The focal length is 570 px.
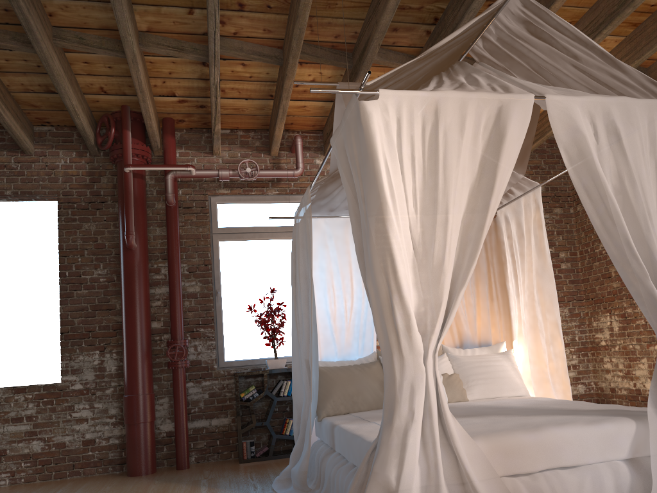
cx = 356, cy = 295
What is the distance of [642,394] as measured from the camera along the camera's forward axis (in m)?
5.82

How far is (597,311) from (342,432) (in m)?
4.18

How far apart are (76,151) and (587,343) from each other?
233 inches

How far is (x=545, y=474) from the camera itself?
2.66 m

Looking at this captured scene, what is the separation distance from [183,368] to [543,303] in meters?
3.28

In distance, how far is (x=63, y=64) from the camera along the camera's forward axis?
4.37 meters

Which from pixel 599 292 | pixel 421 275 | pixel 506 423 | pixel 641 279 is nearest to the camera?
pixel 421 275

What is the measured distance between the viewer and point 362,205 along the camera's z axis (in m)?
2.64

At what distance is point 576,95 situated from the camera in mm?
2787

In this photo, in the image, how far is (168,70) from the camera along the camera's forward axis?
4.77 m

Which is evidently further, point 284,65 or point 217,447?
point 217,447

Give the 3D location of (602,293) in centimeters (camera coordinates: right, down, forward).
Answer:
(276, -2, 634)

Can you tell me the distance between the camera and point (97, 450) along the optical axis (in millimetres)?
5287

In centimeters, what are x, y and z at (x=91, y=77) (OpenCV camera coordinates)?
(-225, -184, 477)

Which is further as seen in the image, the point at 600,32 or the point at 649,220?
the point at 600,32

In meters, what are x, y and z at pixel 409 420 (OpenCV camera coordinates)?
(0.22, 0.52, 2.37)

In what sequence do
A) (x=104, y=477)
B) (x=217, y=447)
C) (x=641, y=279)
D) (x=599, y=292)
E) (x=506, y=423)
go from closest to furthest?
(x=641, y=279)
(x=506, y=423)
(x=104, y=477)
(x=217, y=447)
(x=599, y=292)

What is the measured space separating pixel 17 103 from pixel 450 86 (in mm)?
4152

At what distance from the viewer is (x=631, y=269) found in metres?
2.79

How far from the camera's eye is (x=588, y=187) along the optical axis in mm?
2769

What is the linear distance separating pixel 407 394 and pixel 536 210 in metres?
2.60

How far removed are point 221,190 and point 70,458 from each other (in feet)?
9.63

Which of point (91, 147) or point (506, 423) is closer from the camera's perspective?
point (506, 423)
